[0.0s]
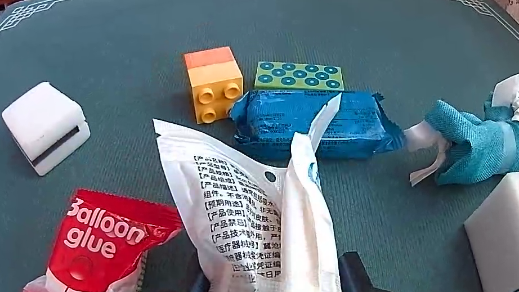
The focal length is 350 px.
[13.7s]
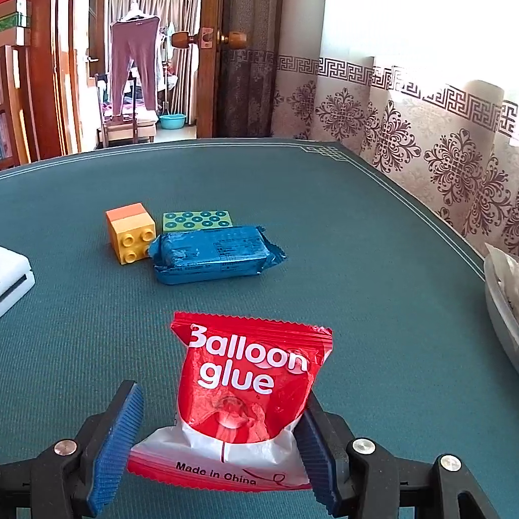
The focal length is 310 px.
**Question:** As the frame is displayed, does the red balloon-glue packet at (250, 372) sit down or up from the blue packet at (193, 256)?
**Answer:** down

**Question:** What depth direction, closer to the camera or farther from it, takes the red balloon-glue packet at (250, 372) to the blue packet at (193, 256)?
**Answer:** farther

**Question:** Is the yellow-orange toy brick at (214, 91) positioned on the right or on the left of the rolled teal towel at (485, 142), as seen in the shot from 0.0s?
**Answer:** left

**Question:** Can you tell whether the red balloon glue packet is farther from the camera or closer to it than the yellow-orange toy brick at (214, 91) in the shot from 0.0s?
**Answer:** closer

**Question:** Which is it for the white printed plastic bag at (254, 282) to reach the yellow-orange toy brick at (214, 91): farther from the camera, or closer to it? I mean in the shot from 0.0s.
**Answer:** farther

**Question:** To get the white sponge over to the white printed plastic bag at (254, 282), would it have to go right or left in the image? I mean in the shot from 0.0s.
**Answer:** right

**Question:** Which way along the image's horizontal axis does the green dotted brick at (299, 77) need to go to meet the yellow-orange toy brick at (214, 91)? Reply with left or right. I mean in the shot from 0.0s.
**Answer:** left

